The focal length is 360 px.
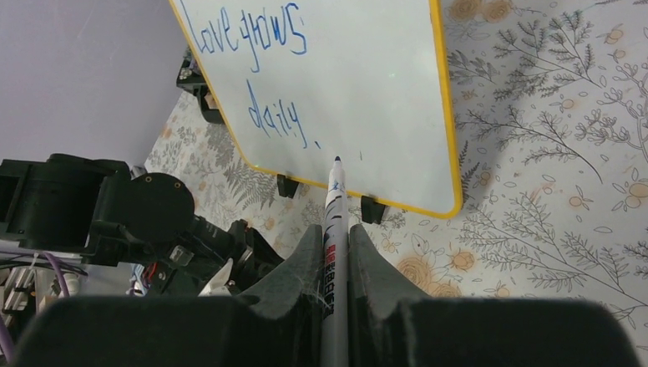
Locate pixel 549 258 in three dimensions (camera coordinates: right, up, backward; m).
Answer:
(0.185, -0.062, -0.287)

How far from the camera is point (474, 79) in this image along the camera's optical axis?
0.377m

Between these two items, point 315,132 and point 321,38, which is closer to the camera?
point 321,38

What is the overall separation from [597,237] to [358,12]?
0.254 metres

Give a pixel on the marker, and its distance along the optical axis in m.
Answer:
(336, 191), 0.164 m

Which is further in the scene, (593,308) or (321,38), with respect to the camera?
(321,38)

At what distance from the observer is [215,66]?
45.6cm

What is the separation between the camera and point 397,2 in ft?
0.817

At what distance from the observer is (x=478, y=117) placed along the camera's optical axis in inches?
14.27

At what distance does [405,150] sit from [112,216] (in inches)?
9.46

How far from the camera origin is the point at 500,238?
1.039ft

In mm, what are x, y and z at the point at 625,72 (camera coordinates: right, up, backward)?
(251, 93, -288)

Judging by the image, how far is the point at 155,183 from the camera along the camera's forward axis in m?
0.292

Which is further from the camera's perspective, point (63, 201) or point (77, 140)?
point (77, 140)

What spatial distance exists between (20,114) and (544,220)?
37.10 inches

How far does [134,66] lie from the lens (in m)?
0.827

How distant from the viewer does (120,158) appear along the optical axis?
91.2cm

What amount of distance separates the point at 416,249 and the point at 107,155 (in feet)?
2.693
